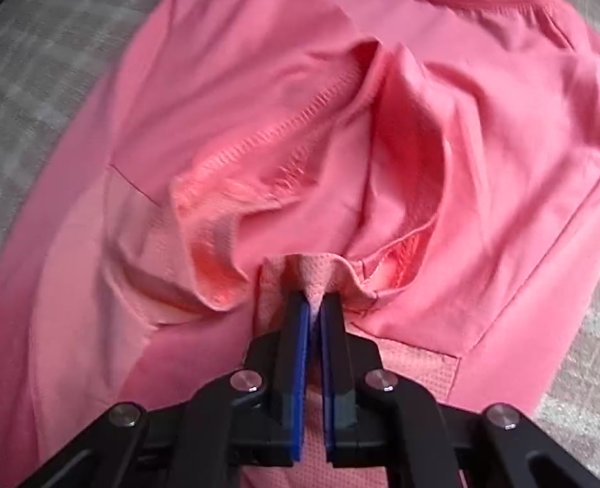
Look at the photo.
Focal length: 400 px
### Is the spot at (487,364) at less than 6 cm from the camera? Answer yes or no.
no

### From where the camera sits, does the spot at (525,168) lie nearer than the spot at (196,39)? Answer yes or no.
yes

### Need depth of the spot at (232,359) from the camera. Report lengths in centimetres.
13.8 cm

### In this image, is the spot at (519,326) over 5.4 cm away from the camera? Answer yes or no.
yes

### Quick sanity check: the spot at (388,210) more than 8 cm out from the camera? Answer yes or no.
yes

### What's the camera depth reading for the spot at (211,42), in centimetres?
17.7 cm

### What's the as-the-crow-flies distance from the spot at (232,359) to the spot at (388,210), in centimetres?
7.7 cm

